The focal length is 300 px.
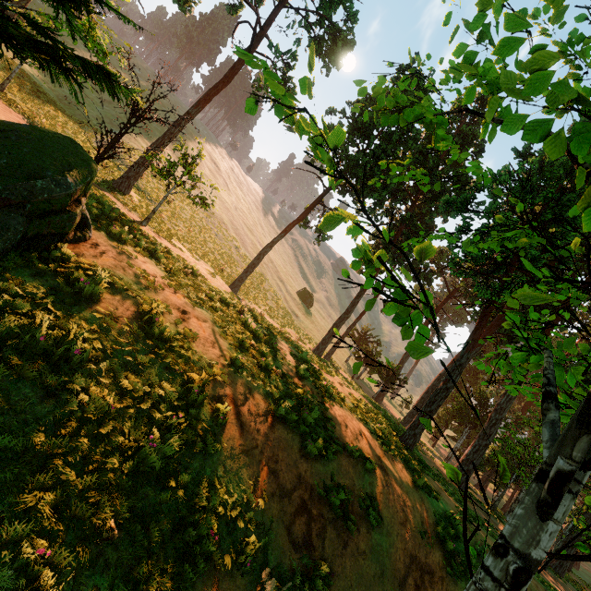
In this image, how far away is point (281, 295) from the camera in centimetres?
4325

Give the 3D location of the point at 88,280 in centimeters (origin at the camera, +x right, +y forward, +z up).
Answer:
(-455, 649, 33)

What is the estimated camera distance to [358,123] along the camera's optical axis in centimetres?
2192

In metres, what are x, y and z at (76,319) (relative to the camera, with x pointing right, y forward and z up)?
(-4.31, 5.80, -0.48)

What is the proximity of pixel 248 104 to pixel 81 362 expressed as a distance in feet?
17.2

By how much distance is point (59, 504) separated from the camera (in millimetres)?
3799

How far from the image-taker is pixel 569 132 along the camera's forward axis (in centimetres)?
1898

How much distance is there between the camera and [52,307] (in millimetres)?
5574

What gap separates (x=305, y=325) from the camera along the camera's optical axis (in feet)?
140

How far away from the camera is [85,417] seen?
4621mm

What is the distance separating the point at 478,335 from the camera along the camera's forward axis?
15.3 meters

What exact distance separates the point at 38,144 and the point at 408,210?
90.6 feet

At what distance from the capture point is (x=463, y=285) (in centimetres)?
3009

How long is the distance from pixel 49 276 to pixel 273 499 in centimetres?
700

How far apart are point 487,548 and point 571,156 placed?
1357 centimetres

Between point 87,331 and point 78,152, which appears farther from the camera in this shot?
point 78,152

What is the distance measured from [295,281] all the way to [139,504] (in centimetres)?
6914

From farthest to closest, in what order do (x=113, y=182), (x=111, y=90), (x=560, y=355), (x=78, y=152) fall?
(x=113, y=182) > (x=78, y=152) > (x=560, y=355) > (x=111, y=90)

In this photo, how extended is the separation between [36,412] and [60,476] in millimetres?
955

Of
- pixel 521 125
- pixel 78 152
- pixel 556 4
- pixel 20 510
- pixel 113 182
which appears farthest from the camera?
pixel 113 182

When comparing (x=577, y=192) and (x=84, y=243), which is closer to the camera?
(x=84, y=243)

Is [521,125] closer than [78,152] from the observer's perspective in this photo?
Yes

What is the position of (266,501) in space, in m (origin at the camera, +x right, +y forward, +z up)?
(-0.64, 6.51, -4.55)
